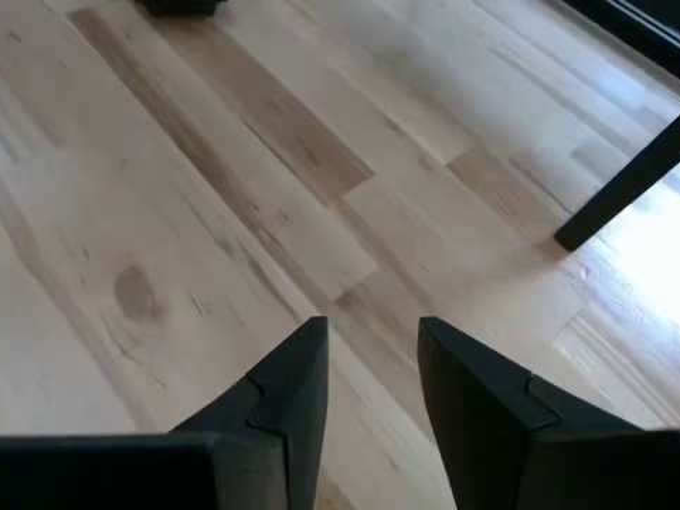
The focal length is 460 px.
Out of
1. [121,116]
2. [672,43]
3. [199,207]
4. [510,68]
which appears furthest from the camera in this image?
[672,43]

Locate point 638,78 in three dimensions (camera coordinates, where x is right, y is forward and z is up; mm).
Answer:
(258, 397, 153)

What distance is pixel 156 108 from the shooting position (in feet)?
0.927

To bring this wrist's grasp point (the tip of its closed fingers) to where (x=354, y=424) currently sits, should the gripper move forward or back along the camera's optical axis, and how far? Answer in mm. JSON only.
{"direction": "forward", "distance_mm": 95}

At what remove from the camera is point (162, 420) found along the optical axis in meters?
0.191

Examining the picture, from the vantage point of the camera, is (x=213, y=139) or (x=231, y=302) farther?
(x=213, y=139)

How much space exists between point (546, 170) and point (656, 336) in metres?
0.124

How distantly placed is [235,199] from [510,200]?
0.171 metres

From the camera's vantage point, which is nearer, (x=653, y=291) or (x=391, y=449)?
(x=391, y=449)

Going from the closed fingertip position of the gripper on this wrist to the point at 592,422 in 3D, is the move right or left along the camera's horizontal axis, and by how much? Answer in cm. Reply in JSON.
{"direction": "right", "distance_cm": 2.3}

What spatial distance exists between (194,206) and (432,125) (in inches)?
6.74

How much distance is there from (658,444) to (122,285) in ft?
0.733

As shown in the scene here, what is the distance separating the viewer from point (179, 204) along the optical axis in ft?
0.814

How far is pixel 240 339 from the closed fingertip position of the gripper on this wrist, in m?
0.122

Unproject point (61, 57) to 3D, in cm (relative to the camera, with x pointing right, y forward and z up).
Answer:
(-18.0, 29.1, 12.8)

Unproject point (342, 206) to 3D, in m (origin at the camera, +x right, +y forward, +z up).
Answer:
(0.001, 0.267, 0.028)

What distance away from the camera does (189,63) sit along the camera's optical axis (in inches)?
12.18

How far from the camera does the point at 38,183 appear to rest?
24.0 cm

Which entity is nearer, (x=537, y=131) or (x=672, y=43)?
(x=537, y=131)

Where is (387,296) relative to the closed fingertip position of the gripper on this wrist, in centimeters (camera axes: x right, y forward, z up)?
(1.5, 13.2, -0.3)

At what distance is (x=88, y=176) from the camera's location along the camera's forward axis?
24.8 centimetres

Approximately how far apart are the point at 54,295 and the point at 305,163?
0.151m

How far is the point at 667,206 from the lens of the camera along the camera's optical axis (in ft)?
1.043

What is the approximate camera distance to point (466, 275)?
25.7cm

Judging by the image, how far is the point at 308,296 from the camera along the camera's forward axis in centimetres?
23.3

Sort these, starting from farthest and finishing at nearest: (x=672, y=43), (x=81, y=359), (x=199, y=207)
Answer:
(x=672, y=43)
(x=199, y=207)
(x=81, y=359)

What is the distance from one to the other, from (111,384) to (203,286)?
0.059 m
